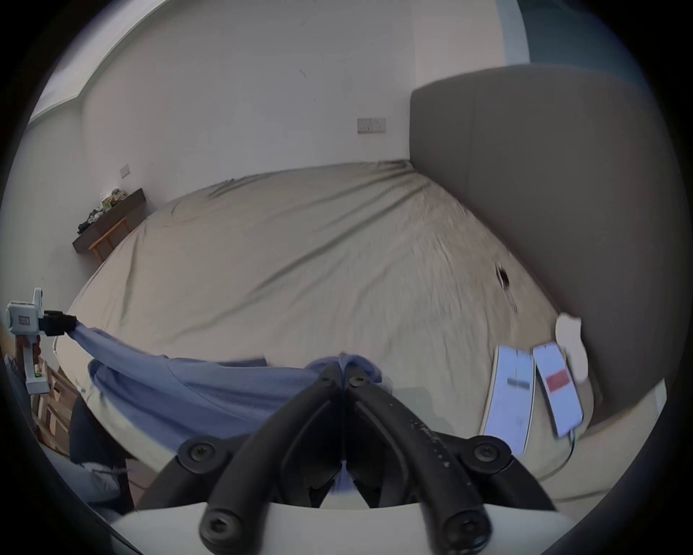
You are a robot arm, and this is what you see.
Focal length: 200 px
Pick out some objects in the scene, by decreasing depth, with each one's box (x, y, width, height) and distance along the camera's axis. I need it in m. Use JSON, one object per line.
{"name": "white wall socket", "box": [357, 118, 29, 16], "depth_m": 1.050}
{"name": "small black object", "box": [496, 263, 13, 27], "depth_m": 0.370}

